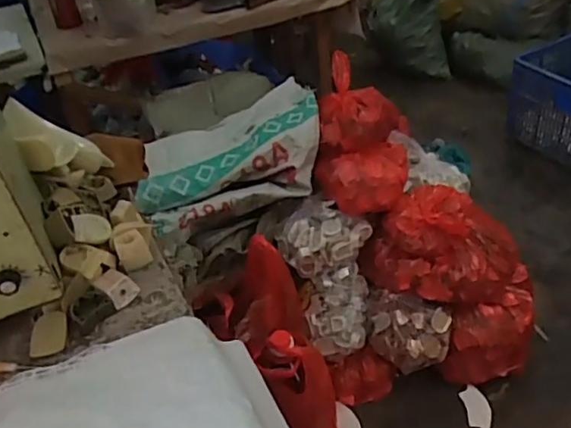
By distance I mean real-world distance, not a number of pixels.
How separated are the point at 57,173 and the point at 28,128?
0.07m

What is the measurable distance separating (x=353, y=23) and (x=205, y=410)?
1546 millimetres

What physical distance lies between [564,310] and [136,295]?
1302 millimetres

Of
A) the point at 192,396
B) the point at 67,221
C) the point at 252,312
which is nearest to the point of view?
the point at 192,396

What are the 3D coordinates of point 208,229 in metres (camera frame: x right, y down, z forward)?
(-0.167, 0.035, 1.303)

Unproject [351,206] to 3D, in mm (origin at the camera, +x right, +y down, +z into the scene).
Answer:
(149, -17, 1336)

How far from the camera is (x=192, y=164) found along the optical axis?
1.35m

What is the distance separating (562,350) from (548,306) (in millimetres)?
198

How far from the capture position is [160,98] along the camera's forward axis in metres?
1.40

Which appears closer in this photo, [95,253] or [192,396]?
[192,396]

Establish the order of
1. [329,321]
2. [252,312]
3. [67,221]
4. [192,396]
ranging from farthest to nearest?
[329,321]
[252,312]
[67,221]
[192,396]

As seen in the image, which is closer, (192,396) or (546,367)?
(192,396)

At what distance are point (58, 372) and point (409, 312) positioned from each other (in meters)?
0.87

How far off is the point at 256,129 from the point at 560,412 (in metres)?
0.94

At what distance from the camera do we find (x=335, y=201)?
136.1 cm

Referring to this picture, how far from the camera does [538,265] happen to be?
1.74 metres

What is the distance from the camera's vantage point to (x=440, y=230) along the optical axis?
4.253 ft

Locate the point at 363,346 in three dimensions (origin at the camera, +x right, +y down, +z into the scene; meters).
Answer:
(0.183, 0.310, 1.380)

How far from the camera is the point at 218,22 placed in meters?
1.55

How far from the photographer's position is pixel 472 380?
4.574ft

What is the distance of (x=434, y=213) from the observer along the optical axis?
1.31 m

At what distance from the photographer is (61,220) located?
29.31 inches
